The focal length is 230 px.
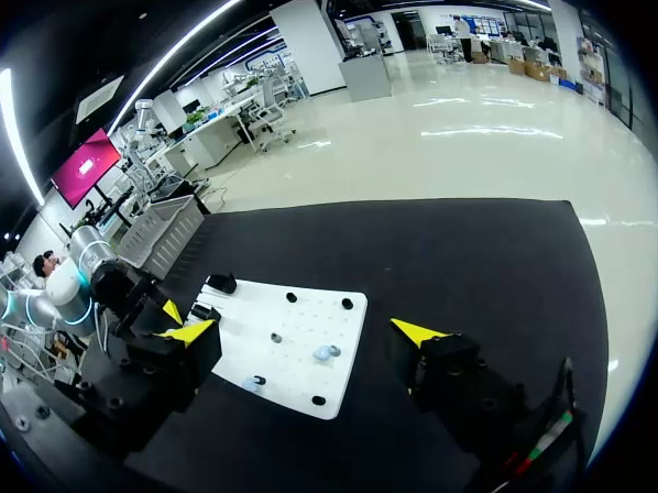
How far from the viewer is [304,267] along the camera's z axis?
1.142ft

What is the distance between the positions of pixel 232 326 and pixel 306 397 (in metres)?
0.159

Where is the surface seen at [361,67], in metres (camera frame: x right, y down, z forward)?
(0.571, -2.780, 2.823)

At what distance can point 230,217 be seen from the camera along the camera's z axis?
1.741 feet

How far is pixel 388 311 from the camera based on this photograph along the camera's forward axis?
263 mm

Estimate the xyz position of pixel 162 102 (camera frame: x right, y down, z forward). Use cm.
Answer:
(-422.4, -375.0, 398.5)

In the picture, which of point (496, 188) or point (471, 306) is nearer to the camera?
point (471, 306)

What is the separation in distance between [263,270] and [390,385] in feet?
0.864

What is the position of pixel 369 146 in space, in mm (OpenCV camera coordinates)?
(406, -970, 2113)

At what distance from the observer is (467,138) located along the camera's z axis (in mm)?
1723

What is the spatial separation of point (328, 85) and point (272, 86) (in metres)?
2.023

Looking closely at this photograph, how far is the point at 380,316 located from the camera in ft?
0.861

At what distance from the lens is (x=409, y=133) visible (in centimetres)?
206.3

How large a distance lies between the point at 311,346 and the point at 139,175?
3.214 m

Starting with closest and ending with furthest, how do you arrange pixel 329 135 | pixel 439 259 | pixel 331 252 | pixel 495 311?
pixel 495 311 < pixel 439 259 < pixel 331 252 < pixel 329 135

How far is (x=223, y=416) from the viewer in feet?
0.718

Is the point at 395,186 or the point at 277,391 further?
the point at 395,186

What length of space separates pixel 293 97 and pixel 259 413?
579.8cm

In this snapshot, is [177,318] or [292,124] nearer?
[177,318]

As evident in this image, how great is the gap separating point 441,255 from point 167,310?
16.26 inches

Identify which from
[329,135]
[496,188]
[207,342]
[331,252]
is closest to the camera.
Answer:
[207,342]

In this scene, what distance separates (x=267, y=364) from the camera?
0.258 metres

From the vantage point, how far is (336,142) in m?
2.407
